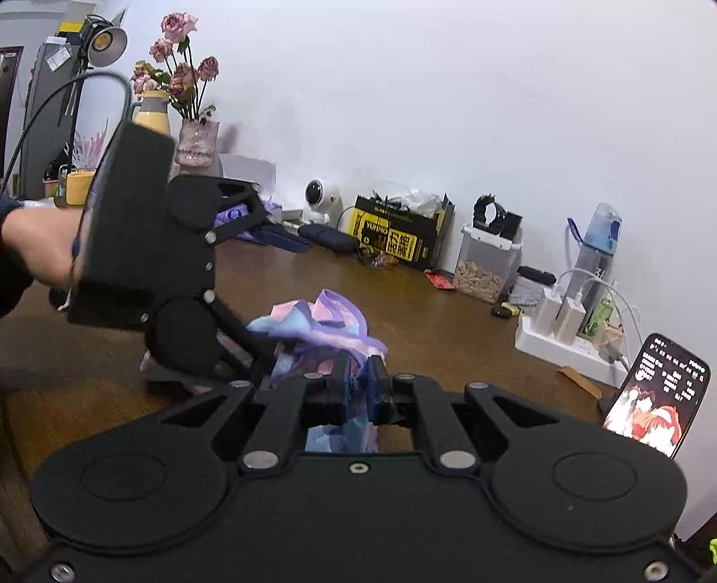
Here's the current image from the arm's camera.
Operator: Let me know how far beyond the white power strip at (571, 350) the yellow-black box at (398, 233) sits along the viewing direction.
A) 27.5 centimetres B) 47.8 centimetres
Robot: A
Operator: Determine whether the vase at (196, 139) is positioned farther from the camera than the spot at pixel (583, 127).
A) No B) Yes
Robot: B
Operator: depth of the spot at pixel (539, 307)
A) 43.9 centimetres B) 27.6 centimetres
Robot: A
